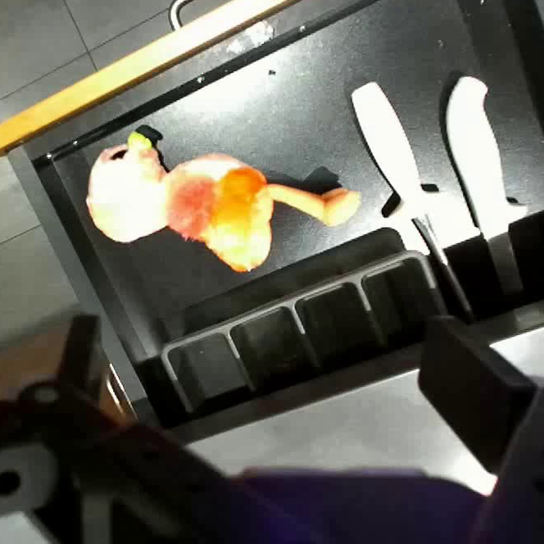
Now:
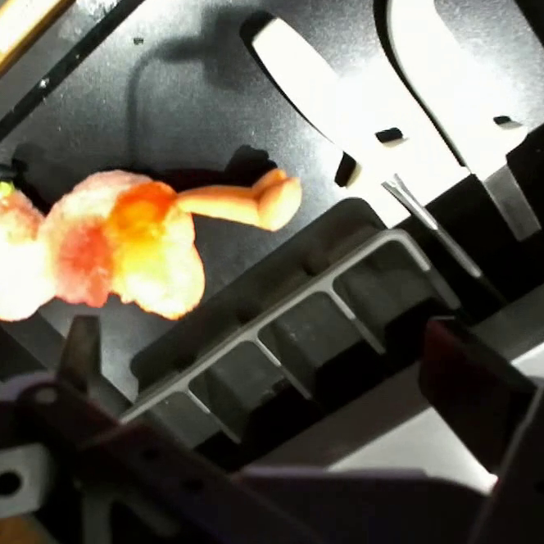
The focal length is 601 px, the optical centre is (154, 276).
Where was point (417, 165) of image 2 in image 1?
[443, 212]
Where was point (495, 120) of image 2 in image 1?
[507, 198]
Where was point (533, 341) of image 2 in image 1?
[497, 339]
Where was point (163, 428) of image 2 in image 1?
[189, 374]
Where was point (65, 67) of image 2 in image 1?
[216, 74]
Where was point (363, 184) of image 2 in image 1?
[401, 217]
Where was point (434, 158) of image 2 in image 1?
[456, 211]
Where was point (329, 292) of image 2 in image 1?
[357, 285]
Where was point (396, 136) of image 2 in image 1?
[434, 189]
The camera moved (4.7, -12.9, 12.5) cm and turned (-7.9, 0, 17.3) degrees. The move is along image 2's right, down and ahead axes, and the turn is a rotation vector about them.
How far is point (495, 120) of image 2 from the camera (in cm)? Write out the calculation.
Same point in image 1: (507, 198)
Lens distortion: small
With the camera's turn undone = (507, 198) rotated by (7.9, 0, -17.3) degrees = (468, 6)
Shift in y = 6 - 120 = -114 px
Pixels from centre = 6 - 276 = -270 px
Depth = (focal length * move down - pixels from centre * move ahead) / shift = (601 * (-12.9) - (-270) * 12.5) / (-114) = (-7752.9 - (-3375)) / (-114) = -4377.9 / (-114) = 38.4 cm
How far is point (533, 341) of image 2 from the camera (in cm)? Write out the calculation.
Same point in image 1: (497, 339)
Lens distortion: small
With the camera's turn undone = (497, 339) rotated by (7.9, 0, -17.3) degrees = (490, 152)
Shift in y = 152 - 341 = -189 px
Pixels from centre = 152 - 276 = -124 px
Depth = (focal length * move down - pixels from centre * move ahead) / shift = (601 * (-12.9) - (-124) * 12.5) / (-189) = (-7752.9 - (-1550)) / (-189) = -6202.9 / (-189) = 32.8 cm
